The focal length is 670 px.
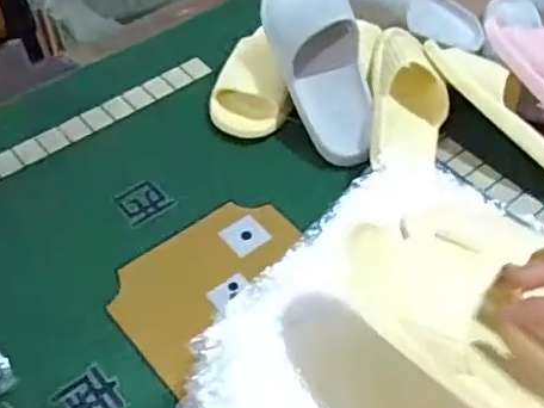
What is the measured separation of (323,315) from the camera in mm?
588

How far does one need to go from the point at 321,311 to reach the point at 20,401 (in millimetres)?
286

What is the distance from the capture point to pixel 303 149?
82.8 centimetres

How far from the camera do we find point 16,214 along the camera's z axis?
789mm

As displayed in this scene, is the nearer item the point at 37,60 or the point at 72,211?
the point at 72,211

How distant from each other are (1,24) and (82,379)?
0.81 m

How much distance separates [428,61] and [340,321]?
0.38 meters

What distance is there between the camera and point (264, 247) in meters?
0.74

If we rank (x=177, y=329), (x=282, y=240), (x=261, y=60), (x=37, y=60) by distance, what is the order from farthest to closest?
1. (x=37, y=60)
2. (x=261, y=60)
3. (x=282, y=240)
4. (x=177, y=329)

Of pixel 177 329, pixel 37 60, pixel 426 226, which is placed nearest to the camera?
pixel 426 226

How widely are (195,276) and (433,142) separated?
1.080ft

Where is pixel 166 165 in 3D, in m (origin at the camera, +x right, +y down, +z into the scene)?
(-0.130, -0.048, 0.843)

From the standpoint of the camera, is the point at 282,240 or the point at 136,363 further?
the point at 282,240

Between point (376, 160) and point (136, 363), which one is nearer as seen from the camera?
point (136, 363)

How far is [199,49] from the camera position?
966 mm

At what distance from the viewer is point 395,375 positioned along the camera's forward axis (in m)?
0.57

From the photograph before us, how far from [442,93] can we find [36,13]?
813mm

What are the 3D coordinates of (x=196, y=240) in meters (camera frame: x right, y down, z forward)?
(-0.082, 0.040, 0.744)

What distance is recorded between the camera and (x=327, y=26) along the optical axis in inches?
31.19

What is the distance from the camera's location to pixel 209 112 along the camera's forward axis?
864mm

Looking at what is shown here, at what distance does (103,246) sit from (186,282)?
0.363 feet

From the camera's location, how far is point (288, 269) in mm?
620

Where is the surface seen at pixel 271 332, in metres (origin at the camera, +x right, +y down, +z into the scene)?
(0.000, 0.110, 0.576)
